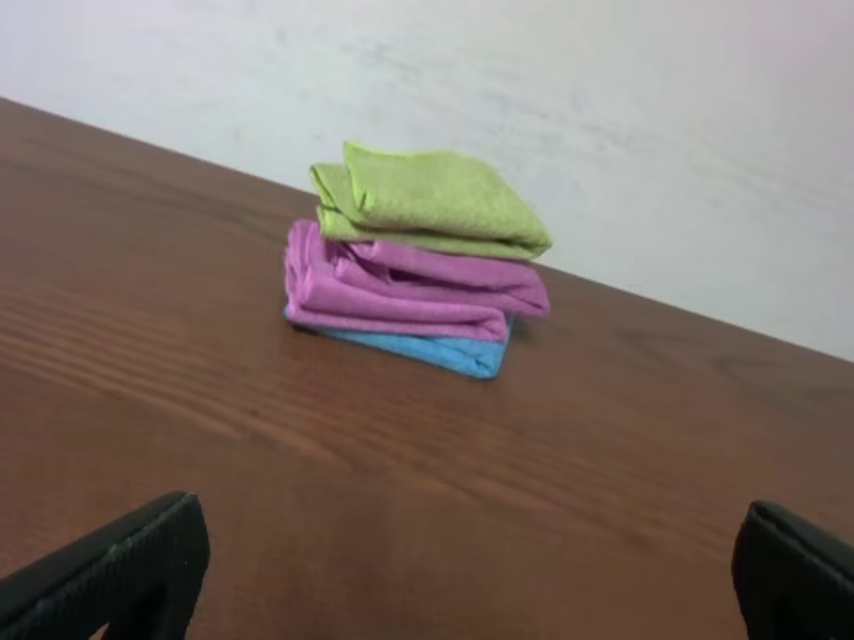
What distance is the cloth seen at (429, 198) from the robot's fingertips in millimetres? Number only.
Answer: 318
